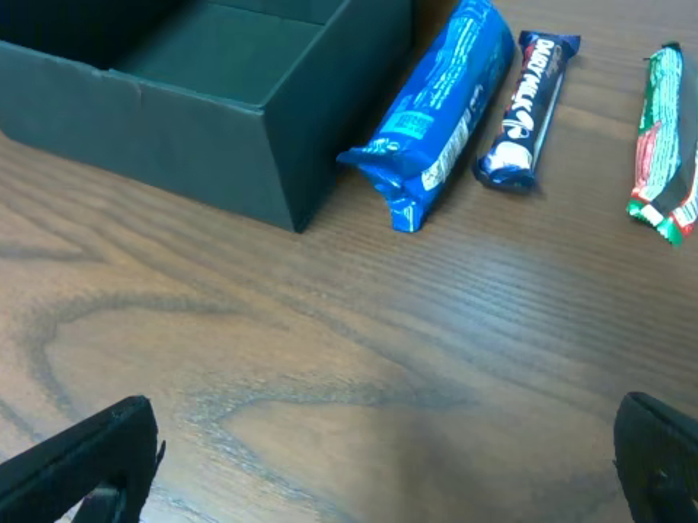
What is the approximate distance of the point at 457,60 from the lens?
9.58 inches

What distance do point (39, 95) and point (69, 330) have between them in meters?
0.111

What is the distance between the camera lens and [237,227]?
0.253m

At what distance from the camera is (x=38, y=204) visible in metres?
0.274

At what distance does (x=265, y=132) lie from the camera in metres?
0.186

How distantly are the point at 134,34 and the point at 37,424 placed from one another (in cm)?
27.2

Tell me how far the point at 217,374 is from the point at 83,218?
0.126 m

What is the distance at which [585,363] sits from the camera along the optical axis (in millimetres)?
197

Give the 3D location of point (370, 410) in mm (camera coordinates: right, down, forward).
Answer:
(9, 62, 195)

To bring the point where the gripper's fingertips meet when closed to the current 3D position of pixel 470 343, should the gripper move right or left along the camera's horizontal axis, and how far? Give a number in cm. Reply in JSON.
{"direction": "right", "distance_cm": 4.8}

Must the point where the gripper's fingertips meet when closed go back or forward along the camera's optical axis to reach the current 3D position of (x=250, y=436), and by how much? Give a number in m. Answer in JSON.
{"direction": "forward", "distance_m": 0.098}

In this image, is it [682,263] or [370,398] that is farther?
[682,263]

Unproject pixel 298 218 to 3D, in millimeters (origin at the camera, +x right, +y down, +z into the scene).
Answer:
(-25, -22, 242)

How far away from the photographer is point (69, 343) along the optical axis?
22.3 centimetres

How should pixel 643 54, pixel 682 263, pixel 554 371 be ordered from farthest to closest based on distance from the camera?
1. pixel 643 54
2. pixel 682 263
3. pixel 554 371

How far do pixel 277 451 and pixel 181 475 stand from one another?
0.038m

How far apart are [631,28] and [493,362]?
0.288 m

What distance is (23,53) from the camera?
0.207m

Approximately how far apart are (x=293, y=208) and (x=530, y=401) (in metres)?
0.138

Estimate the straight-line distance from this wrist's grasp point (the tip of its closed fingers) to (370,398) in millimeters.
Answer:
105

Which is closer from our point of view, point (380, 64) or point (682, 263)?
point (682, 263)

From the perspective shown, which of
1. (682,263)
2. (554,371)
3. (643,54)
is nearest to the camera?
(554,371)

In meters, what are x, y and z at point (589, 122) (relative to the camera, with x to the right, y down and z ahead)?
(0.147, -0.085, 0.278)

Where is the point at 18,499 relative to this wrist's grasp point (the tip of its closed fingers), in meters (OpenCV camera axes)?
(-0.050, -0.003, -0.029)

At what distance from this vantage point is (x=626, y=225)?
23.4 centimetres

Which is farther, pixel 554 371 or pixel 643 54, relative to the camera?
pixel 643 54

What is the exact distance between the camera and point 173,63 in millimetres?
333
